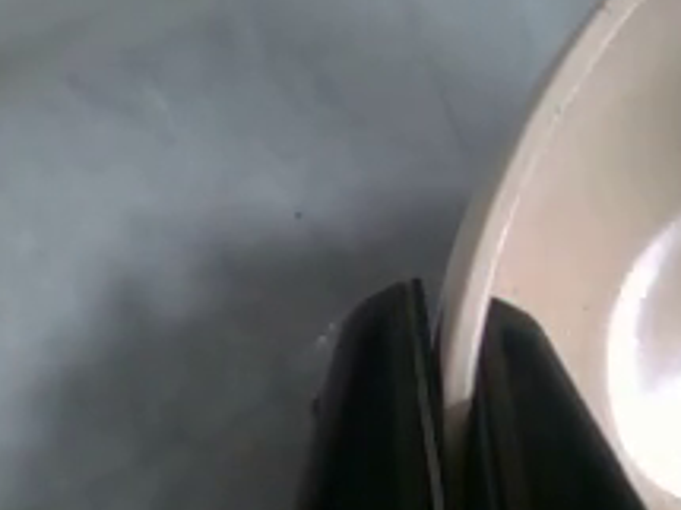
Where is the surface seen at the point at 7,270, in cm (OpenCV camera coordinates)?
(-19.9, 1.0, 62.6)

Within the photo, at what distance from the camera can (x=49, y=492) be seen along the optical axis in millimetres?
639

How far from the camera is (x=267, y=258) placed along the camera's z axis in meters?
0.655

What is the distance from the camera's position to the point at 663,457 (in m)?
0.147

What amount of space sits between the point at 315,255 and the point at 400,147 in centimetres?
8.7

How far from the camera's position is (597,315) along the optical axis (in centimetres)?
14.3

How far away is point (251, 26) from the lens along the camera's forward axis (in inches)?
25.49

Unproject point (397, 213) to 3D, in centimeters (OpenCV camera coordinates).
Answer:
(3.7, -2.5, 67.0)

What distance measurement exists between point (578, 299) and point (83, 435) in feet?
1.797

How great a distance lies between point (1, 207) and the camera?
2.047ft

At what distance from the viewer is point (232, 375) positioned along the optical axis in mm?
656

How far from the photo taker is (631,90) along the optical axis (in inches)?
4.97

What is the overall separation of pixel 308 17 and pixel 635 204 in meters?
0.535

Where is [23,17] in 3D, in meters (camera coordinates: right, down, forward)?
(-0.126, -0.094, 0.428)

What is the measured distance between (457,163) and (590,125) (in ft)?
1.821

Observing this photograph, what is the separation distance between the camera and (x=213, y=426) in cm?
65.5
